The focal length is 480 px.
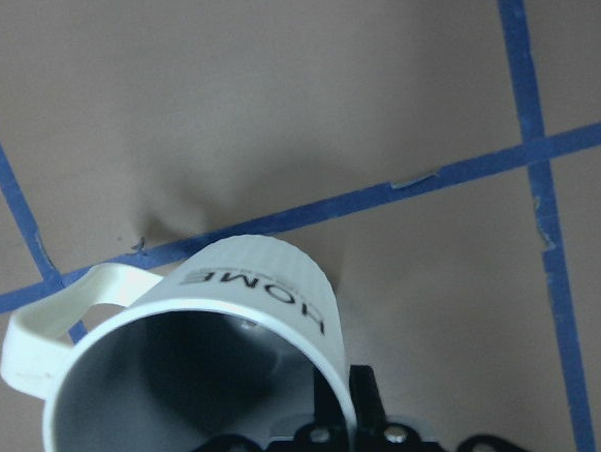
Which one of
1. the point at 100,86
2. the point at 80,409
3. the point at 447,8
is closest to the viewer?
the point at 80,409

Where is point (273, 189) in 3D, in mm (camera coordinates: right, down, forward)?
(-13, -17, 223)

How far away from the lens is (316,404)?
5.19 inches

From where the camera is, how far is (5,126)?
0.741 feet

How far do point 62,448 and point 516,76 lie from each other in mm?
210

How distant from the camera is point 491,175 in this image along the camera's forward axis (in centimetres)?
21.3

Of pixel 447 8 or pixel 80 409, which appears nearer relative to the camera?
pixel 80 409

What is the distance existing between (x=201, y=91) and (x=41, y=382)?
0.430 feet

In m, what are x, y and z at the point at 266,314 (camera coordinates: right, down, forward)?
(-0.009, 0.023, 0.122)

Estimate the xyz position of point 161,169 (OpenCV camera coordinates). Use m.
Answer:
(-0.065, -0.027, 0.225)

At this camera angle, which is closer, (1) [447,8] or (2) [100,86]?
(1) [447,8]

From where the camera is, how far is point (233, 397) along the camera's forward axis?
0.21 metres

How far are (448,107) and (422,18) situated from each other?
38 mm

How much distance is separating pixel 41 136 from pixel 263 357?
0.15m

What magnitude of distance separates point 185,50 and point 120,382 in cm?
13.8

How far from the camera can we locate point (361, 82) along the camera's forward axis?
0.679ft

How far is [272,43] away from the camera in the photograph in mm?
206

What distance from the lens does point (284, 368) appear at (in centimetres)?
21.7

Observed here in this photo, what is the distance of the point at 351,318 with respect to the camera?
238 mm

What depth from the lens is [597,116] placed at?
203 millimetres

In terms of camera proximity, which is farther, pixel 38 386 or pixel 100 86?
pixel 100 86

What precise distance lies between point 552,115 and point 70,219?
228mm

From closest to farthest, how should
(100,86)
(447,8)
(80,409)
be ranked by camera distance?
1. (80,409)
2. (447,8)
3. (100,86)
